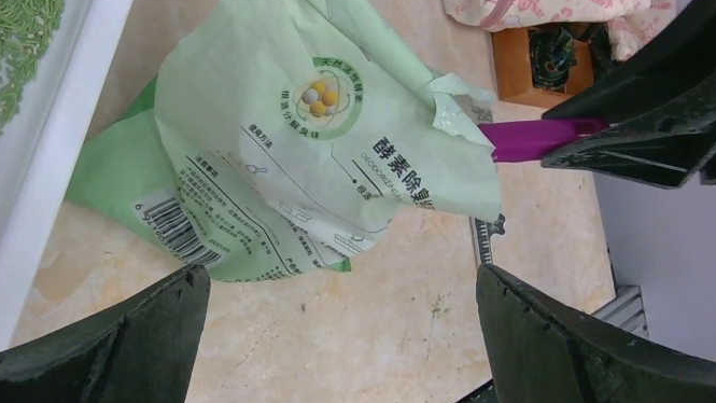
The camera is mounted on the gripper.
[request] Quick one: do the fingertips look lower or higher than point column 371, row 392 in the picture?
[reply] higher
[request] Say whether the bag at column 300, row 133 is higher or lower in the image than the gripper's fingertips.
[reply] higher
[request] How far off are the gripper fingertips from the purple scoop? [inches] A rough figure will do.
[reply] 8
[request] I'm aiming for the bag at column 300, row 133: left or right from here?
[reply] left
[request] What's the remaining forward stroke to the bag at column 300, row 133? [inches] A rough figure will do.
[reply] 5
